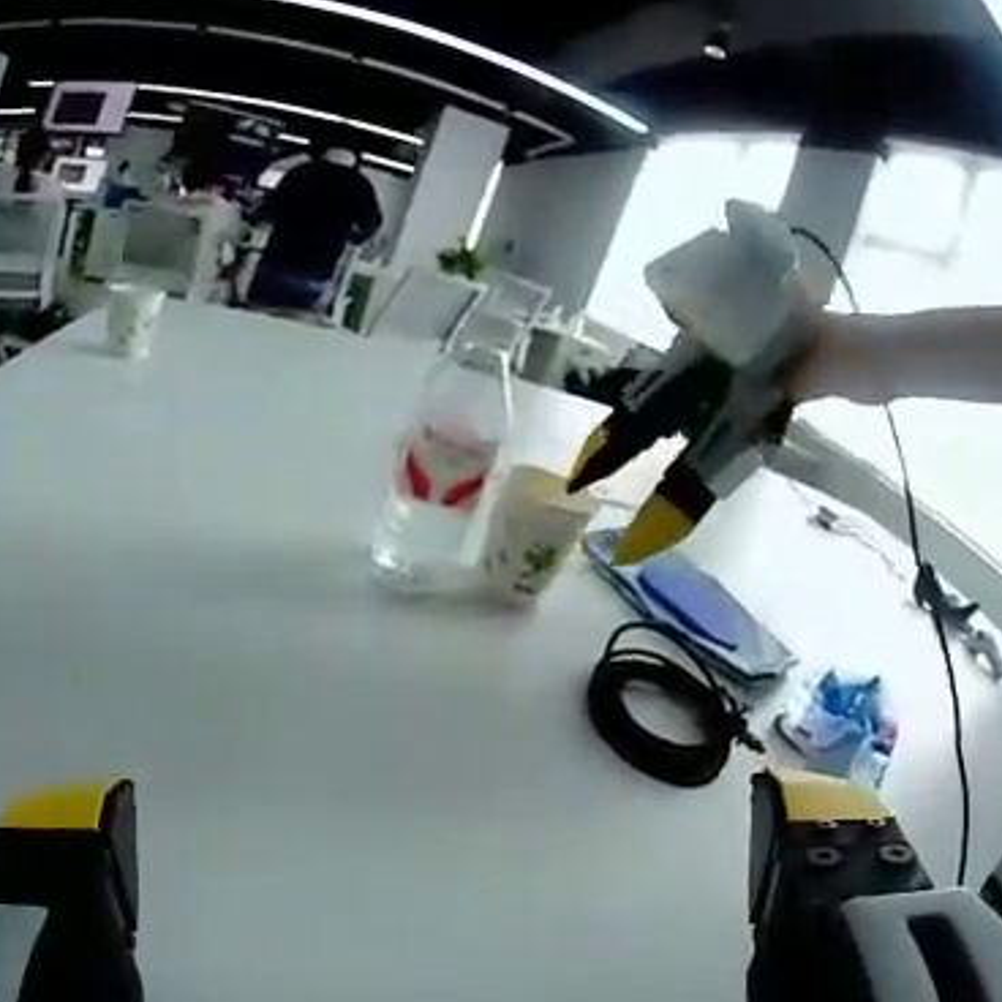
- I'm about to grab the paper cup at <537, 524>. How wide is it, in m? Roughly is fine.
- 0.06 m
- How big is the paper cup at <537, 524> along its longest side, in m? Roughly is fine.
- 0.10 m
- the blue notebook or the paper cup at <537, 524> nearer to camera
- The paper cup
